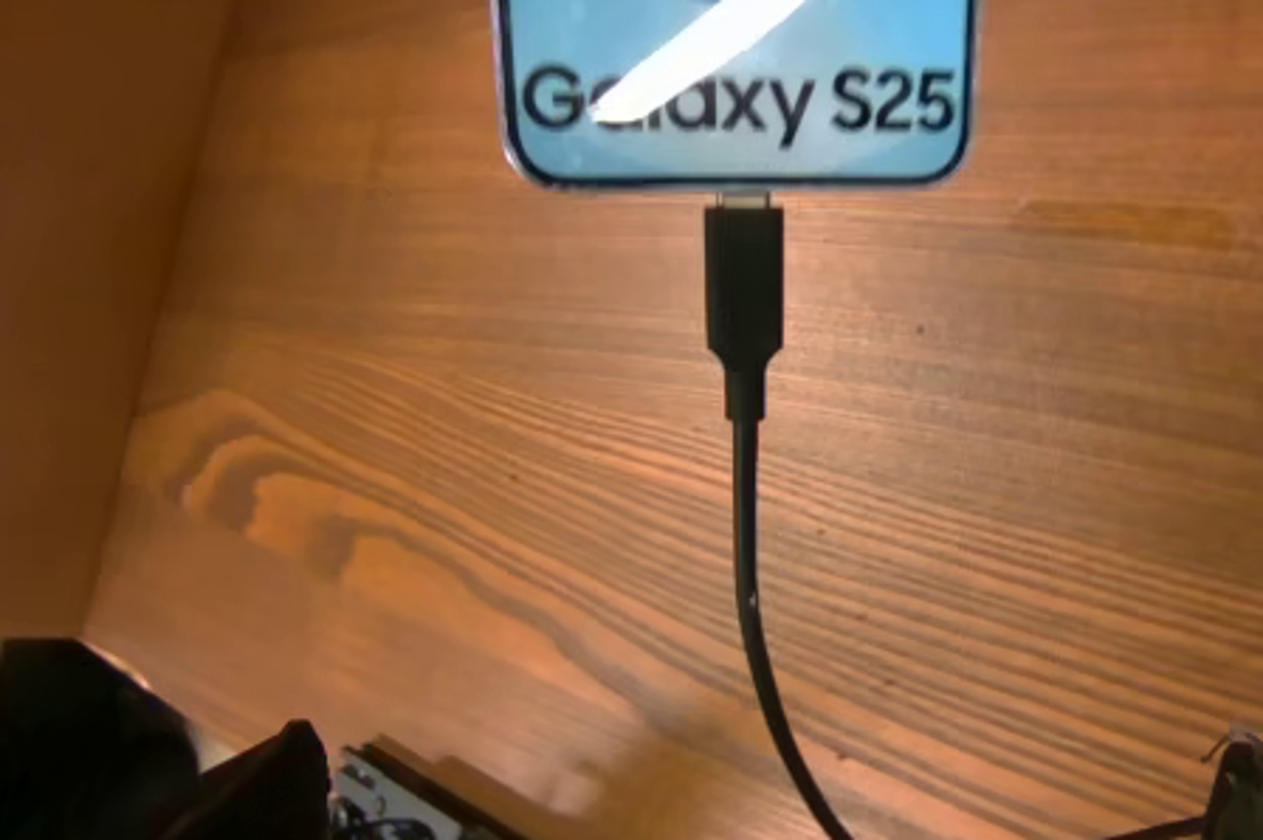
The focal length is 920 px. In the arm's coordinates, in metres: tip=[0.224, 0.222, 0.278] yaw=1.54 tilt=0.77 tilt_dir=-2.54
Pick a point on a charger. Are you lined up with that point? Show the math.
Charger: at (742, 300)
Where the gripper would land if lowered straight down: (1154, 655)
Gap right in the picture ≈ -0.022 m
Gap up in the picture ≈ 0.064 m
Picture right, in the arm's axes = (cos(yaw), sin(yaw)) = (cos(1.54), sin(1.54)) = (0.031, 1.000)
Picture up, in the arm's axes = (-sin(yaw), cos(yaw)) = (-1.000, 0.031)
Move = gap right × picture right + gap up × picture up = -0.022 × (0.031, 1.000) + 0.064 × (-1.000, 0.031) = (-0.065, -0.020) m
Goal = tip + move = (0.224, 0.222) + (-0.065, -0.020) = (0.159, 0.202) m
Distance to move = √((-0.065)² + (-0.020)²) = 0.068 m
Lined up (within 0.02 m)? 0.068 ≥ 0.02, so no
